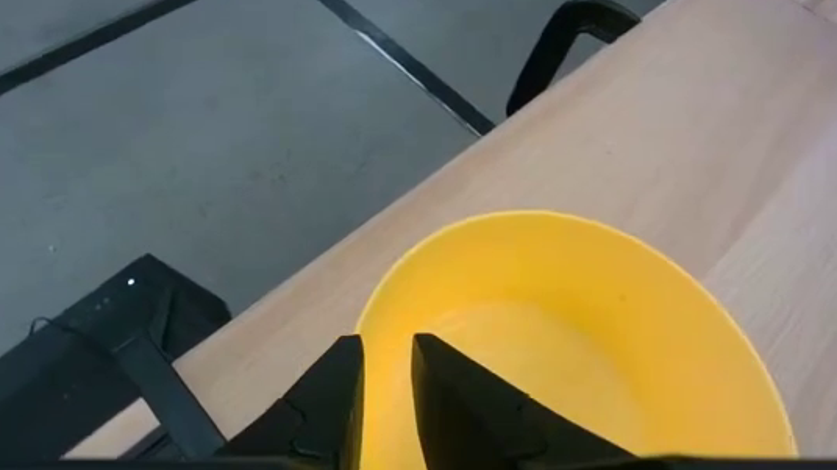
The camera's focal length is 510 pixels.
How far apart are the fingertips and the yellow bowl at pixel (541, 291)? Reply in plain English.
roughly 9.0cm
